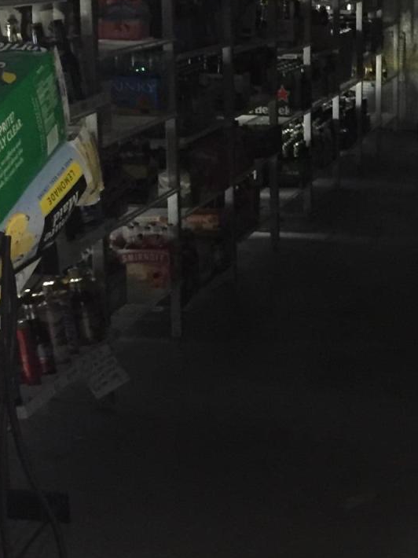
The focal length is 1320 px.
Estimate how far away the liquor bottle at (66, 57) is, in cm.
397.0
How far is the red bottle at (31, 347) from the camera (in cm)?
356.0
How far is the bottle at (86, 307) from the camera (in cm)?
393.0
